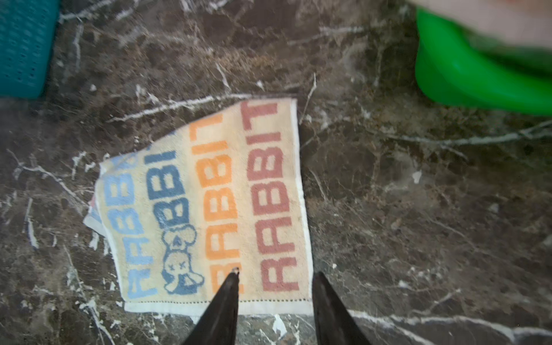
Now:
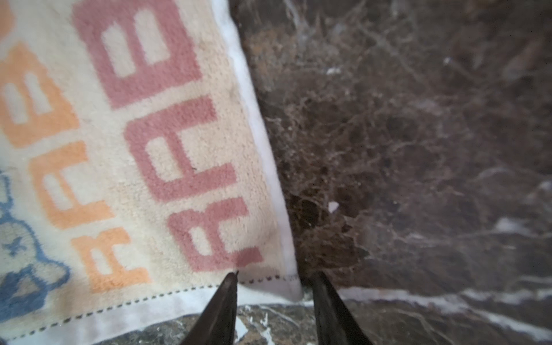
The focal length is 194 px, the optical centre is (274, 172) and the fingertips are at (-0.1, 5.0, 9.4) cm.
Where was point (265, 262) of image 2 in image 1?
[299, 291]
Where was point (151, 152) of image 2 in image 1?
[264, 233]
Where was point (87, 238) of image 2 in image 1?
[219, 265]
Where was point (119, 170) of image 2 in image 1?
[248, 237]
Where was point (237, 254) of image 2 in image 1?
[287, 284]
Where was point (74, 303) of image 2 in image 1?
[207, 295]
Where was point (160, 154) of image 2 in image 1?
[267, 234]
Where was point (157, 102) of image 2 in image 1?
[271, 216]
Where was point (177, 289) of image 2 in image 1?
[253, 299]
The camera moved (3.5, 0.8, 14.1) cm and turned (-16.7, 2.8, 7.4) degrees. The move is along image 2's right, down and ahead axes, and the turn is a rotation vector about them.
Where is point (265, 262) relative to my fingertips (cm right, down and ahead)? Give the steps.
In image 1: (299, 291)
Lens distortion: small, but non-square pixels can throw off triangulation
Estimated depth ≈ 9.6 cm
Right of the camera ≈ -0.4 cm
Down from the camera ≈ 4.2 cm
Offset = (right, down, depth) - fingertips = (-0.4, 4.2, 9.6) - (-0.1, 5.0, 9.4) = (-0.3, -0.8, 0.2) cm
Would closing now pinch that exact spot? maybe
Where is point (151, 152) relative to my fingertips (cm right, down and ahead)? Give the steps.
In image 1: (264, 233)
Lens distortion: small
Corrected for the turn = (264, 233) rotated by (16.7, -2.8, -7.4) degrees = (259, 176)
Parallax in x = 259 - 151 = 108 px
Pixels from centre = 259 - 274 = -15 px
Depth = (focal length × move right - pixels from centre × move ahead) / parallax = (194 × 3.5 - (-15) × 14.1) / 108 = (679 - (-211.5)) / 108 = 890.5 / 108 = 8.2 cm
Right of the camera = (x - centre x) × depth / focal length = (151 - 274) × 8.2 / 194 = -5.2 cm
Down from the camera = (y - centre y) × depth / focal length = (152 - 172) × 8.2 / 194 = -0.8 cm
Offset = (right, down, depth) - fingertips = (-5.2, -0.8, 8.2) - (-0.1, 5.0, 9.4) = (-5.1, -5.8, -1.2) cm
Would closing now pinch that exact spot? no
